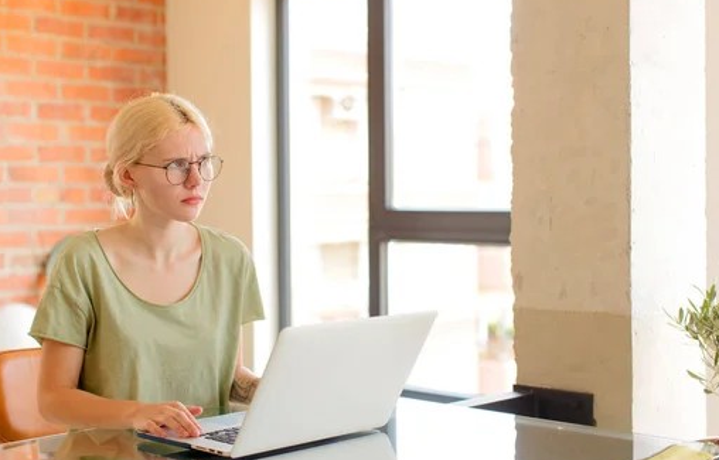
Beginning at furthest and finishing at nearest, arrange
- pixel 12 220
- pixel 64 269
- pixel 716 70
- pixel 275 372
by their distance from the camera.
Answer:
pixel 12 220 > pixel 716 70 > pixel 64 269 > pixel 275 372

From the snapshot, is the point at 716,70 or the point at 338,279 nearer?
the point at 716,70

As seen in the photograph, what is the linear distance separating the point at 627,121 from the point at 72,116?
7.79ft

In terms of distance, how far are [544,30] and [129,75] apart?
7.06 ft

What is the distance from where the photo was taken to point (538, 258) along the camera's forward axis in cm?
268

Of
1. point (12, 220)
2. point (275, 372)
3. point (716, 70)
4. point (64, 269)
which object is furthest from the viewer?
point (12, 220)

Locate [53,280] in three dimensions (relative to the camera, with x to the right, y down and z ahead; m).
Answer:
(-0.63, 0.11, 2.24)

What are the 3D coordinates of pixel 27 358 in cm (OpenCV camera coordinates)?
(-74, 29, 241)

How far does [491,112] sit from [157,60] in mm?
1453

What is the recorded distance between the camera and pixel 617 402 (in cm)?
252

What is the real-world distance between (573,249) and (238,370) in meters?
0.84

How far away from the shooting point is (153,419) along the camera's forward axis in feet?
6.00

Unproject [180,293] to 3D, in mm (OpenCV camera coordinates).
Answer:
(-386, 137, 2338)

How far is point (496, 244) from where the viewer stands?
3565 millimetres

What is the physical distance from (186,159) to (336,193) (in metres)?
1.97

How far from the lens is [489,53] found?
12.3 feet

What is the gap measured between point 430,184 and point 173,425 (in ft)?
7.27

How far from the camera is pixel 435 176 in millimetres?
3910

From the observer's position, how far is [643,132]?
251cm

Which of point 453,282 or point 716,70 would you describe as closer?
point 716,70

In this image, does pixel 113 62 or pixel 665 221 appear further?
pixel 113 62

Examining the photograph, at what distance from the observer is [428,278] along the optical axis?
12.9 feet

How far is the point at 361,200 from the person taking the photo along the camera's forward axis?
13.5 ft
